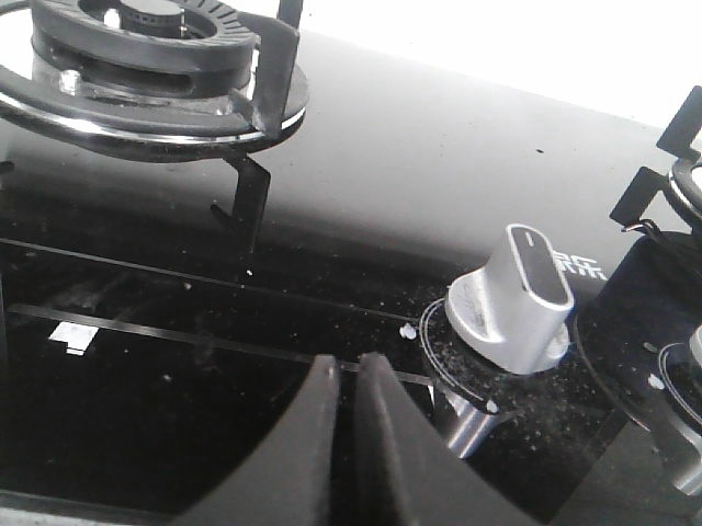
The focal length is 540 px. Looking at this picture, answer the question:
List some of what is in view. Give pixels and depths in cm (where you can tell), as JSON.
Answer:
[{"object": "silver knob", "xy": [516, 296], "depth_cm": 16.4}, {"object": "black glass cooktop", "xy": [166, 362]}]

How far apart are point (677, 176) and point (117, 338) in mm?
376

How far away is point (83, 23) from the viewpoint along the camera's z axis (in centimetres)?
25.0

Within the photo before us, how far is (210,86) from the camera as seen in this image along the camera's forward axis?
0.277 metres

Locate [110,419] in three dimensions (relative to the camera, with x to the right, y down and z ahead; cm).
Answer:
(-5.9, 4.4, 13.4)

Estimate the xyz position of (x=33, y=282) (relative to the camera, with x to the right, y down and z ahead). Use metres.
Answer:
(-0.095, 0.012, 0.164)

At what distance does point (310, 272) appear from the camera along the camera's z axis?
0.658ft

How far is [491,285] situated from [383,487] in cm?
12.0

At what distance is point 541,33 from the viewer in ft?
1.833

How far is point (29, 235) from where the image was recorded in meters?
0.179

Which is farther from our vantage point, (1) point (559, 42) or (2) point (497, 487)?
(1) point (559, 42)

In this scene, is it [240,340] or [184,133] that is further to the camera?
[184,133]

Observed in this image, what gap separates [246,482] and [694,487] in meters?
0.163

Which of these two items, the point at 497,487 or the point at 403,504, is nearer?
the point at 403,504

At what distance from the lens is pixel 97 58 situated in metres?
0.255

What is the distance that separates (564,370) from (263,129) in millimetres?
167

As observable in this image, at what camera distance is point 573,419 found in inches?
6.91

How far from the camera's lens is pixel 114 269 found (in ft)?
0.579
